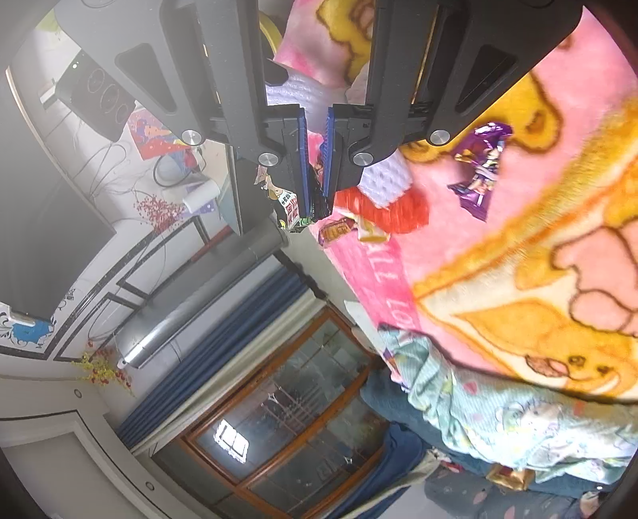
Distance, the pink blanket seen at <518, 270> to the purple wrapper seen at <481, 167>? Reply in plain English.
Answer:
roughly 0.11 metres
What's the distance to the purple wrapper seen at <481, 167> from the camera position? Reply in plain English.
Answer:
0.14 metres.
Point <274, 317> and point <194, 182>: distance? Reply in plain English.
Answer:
The distance is about 1.30 metres.
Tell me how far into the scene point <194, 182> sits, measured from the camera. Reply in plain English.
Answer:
Somewhere near 1.21 metres.
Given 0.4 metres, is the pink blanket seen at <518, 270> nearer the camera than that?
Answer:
yes
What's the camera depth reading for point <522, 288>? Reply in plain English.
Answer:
I'd estimate 0.18 metres.
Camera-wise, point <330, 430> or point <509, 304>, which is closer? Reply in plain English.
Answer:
Point <509, 304> sits closer.
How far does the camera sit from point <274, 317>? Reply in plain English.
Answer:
The camera is 2.06 metres from point <274, 317>.
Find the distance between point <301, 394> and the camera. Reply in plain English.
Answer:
That's 2.27 metres.
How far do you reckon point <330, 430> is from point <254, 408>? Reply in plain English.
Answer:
Estimated: 0.81 metres.
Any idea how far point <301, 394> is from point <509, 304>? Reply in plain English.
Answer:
2.46 metres or so.
